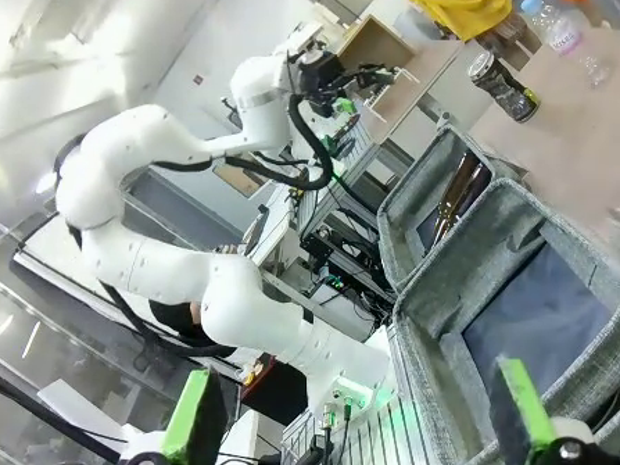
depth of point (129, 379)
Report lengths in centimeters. About 406cm.
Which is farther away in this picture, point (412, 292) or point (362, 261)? Point (362, 261).
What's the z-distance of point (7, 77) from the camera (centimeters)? About 241cm.
